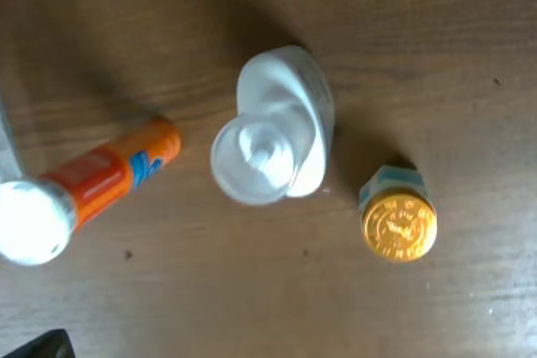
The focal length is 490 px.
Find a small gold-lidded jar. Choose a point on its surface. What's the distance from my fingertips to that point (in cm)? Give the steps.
Where the fingertips would meet: pixel (295, 356), depth ≈ 9.5 cm
Small gold-lidded jar: pixel (398, 216), depth ≈ 25.3 cm
Ahead = object depth − fingertip depth = 25.3 − 9.5 = 15.8 cm
Right of the fingertips ≈ 5.3 cm
Down from the fingertips ≈ -1.5 cm
Distance = √(ahead² + right² + down²) = √(15.8² + 5.3² + (-1.5)²) = 16.7 cm
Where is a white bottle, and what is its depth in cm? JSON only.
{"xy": [272, 143], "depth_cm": 15.6}
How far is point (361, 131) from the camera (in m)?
0.295
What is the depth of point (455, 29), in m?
0.270
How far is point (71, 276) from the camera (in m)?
0.356
